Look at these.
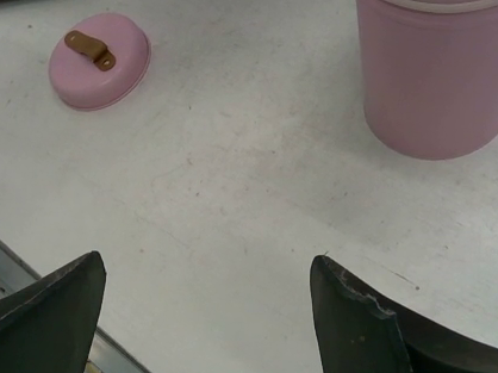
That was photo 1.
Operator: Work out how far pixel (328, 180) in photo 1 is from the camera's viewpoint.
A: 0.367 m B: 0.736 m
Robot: A: 0.367 m
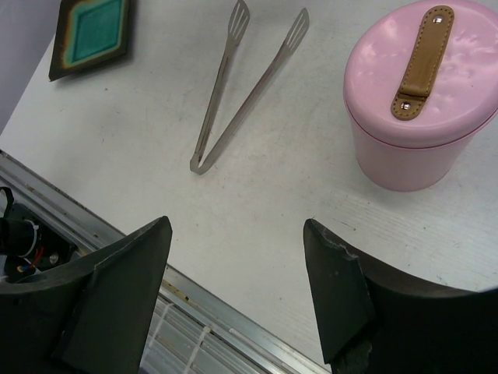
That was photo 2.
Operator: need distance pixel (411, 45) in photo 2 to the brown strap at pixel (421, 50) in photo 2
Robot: 0.011 m
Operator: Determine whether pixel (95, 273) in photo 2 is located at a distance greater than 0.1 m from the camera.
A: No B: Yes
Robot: A: No
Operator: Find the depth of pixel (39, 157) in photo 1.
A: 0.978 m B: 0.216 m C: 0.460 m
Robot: C: 0.460 m
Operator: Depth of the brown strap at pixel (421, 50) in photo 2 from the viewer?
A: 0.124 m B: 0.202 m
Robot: B: 0.202 m
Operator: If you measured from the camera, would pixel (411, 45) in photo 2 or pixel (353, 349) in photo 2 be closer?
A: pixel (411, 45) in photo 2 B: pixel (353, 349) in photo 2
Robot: B: pixel (353, 349) in photo 2
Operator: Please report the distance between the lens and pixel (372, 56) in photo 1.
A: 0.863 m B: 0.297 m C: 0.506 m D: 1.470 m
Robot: B: 0.297 m
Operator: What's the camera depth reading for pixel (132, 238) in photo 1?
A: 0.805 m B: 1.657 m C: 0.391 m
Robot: C: 0.391 m
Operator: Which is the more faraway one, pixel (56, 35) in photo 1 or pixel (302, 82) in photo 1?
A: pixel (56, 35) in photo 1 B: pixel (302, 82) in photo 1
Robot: A: pixel (56, 35) in photo 1
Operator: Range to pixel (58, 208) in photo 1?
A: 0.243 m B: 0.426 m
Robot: B: 0.426 m
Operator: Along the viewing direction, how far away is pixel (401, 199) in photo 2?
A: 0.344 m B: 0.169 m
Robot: A: 0.344 m
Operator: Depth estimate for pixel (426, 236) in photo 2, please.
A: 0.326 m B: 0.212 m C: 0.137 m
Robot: A: 0.326 m
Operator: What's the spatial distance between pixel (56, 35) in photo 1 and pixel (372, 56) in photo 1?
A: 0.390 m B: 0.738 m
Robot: A: 0.390 m
